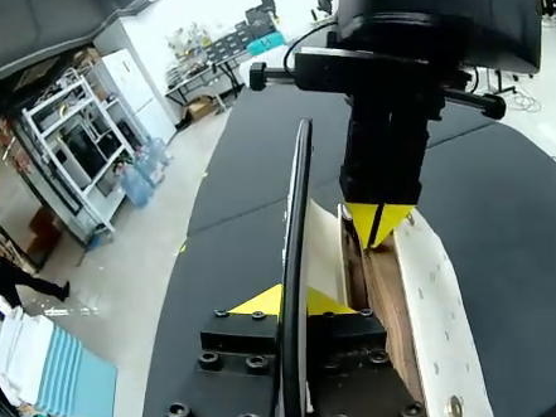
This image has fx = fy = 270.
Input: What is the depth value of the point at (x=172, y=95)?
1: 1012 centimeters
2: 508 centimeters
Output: 2
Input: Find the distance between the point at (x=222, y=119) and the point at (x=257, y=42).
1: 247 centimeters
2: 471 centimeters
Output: 1
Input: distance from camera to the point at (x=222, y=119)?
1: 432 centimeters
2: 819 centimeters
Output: 1
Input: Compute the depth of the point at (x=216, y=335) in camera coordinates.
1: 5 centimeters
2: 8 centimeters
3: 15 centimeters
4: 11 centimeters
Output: 2
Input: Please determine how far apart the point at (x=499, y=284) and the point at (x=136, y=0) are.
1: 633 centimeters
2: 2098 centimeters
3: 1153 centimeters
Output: 1
